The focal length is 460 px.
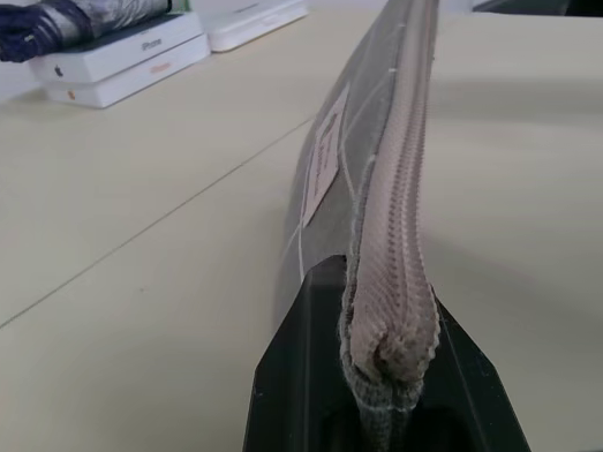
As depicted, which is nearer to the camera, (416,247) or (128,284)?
(416,247)

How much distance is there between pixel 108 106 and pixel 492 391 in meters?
0.48

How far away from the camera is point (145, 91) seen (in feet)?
1.60

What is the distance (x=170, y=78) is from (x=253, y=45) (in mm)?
125

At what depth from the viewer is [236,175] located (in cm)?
31.4

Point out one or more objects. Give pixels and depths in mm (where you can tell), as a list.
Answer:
- zipper (398,173): 74 mm
- white label (323,167)

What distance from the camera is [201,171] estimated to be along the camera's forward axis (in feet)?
1.07

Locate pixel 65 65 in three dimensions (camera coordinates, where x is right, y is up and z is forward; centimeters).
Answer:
(-22.8, 15.6, 44.3)

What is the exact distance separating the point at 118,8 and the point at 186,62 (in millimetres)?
86

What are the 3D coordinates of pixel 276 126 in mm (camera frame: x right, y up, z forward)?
(-20, 80, 368)

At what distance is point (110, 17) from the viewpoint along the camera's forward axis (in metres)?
0.48

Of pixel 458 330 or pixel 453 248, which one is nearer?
pixel 458 330

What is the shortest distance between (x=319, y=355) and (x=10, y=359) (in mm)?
203

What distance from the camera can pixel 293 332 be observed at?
0.223ft

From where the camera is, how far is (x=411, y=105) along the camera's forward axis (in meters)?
0.09

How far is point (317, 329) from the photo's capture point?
0.07 meters

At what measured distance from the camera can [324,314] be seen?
68 millimetres
